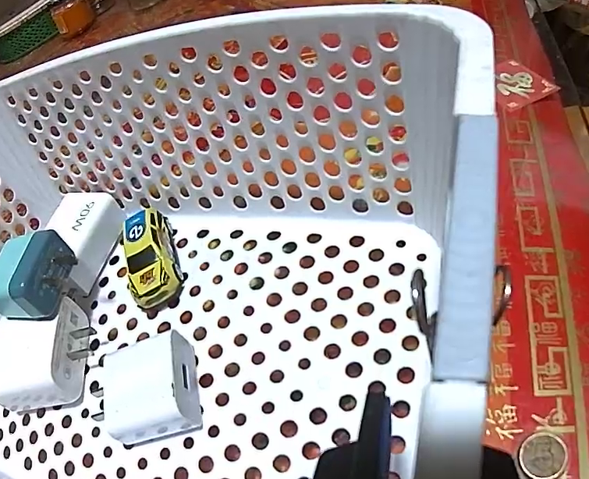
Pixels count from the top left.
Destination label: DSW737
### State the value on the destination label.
The destination label reads DSW737.

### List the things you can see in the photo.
There are white and teal charger plugs, a yellow toy car, a white perforated basket, a red covering with Chinese characters, a coin-like round object and part of a dark gripper.

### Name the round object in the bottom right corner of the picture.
It looks like a silver coin.

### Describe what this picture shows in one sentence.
A white perforated basket holding several charger plugs and a small toy car sits on a red surface decorated with Chinese characters, with dark gripper parts at the bottom edge.

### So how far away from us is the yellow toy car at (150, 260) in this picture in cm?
Estimated at 25.0 centimeters.

